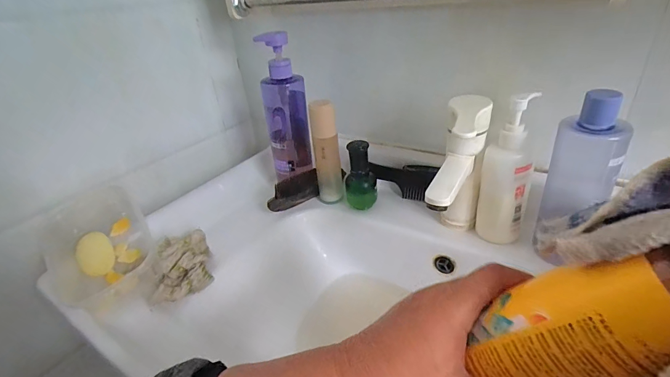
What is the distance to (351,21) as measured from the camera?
0.55 meters

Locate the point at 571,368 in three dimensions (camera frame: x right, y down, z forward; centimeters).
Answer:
(12.0, 9.1, 17.5)

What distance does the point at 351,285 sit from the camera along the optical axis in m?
0.52

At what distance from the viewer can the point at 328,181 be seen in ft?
1.88

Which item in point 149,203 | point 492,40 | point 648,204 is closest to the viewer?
point 648,204

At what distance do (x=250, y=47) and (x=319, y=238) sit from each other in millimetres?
423

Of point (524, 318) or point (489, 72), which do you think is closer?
point (524, 318)

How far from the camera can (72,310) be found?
1.207 feet

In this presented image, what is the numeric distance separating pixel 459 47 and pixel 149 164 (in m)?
0.53

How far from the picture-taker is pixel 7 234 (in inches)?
18.81

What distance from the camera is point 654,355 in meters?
0.15

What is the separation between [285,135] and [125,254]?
0.28 metres

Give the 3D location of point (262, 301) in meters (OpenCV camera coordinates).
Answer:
(-0.105, 0.165, 0.504)

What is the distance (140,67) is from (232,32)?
0.722 feet

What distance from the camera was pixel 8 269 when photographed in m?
0.54

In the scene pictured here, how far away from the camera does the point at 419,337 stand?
8.39 inches

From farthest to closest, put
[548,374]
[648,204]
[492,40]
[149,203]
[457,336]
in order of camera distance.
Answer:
[149,203], [492,40], [457,336], [548,374], [648,204]

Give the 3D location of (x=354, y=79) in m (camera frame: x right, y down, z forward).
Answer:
(0.033, -0.188, 0.595)

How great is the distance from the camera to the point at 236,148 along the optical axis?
2.476 feet

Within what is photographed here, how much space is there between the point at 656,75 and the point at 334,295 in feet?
1.55

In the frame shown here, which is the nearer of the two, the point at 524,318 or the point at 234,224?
the point at 524,318

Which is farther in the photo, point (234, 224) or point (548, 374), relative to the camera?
point (234, 224)

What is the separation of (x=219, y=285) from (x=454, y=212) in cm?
33.7
